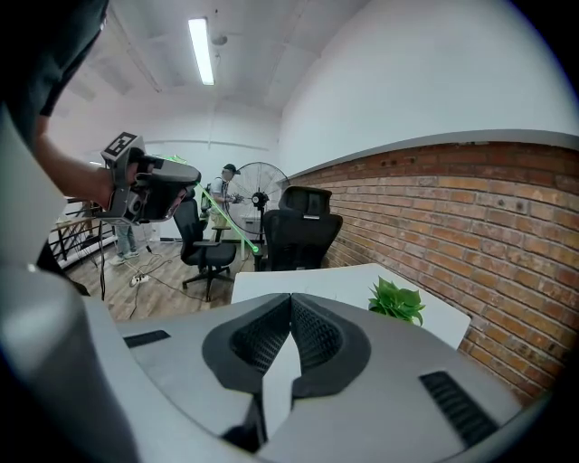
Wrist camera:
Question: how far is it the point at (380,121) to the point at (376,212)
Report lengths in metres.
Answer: 0.559 m

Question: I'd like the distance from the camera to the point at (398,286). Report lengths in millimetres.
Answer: 526 mm

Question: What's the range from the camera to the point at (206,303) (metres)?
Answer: 1.219 m

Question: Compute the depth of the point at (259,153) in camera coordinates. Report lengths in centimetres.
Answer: 291.7 cm

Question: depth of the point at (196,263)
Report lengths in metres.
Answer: 1.243 m

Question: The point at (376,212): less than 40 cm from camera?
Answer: Nope

